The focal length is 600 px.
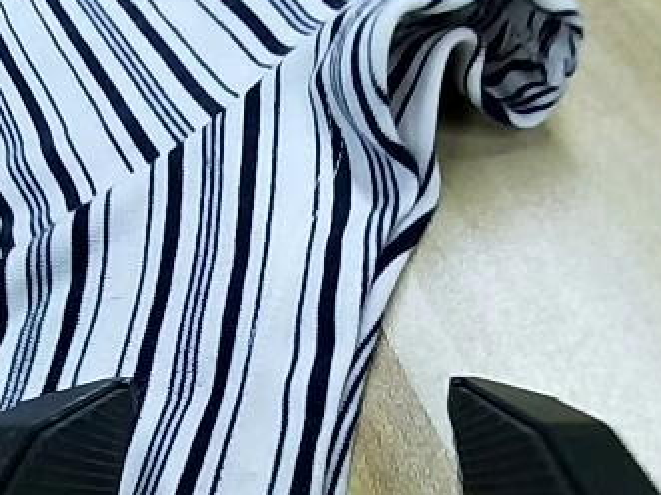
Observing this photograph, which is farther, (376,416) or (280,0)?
(280,0)

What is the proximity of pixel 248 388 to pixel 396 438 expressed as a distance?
0.025 meters

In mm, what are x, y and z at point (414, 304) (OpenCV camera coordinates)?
(14, 10, 103)

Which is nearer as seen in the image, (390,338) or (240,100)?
(390,338)

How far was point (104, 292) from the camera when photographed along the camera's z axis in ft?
0.391

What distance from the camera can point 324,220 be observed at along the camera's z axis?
0.366 feet

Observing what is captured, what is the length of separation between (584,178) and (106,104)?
4.22 inches

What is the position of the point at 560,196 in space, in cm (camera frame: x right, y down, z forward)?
(3.8, -0.8, 10.7)

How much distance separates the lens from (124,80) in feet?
0.504

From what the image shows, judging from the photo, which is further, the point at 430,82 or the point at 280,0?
the point at 280,0

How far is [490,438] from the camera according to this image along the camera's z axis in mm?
82

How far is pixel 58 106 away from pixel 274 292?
8.7 centimetres

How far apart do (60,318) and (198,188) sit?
1.50 inches

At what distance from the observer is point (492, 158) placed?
11.5 cm

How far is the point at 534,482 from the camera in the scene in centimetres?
6.8

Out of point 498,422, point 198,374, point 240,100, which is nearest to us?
point 498,422

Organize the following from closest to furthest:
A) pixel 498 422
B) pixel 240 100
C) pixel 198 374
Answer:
pixel 498 422, pixel 198 374, pixel 240 100

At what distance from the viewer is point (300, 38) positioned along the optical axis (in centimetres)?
14.0

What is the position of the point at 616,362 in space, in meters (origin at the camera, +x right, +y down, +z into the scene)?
(0.042, 0.017, 0.090)

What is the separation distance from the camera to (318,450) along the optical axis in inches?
3.58

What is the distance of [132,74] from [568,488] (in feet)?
0.442

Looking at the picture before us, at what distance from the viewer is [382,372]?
98mm
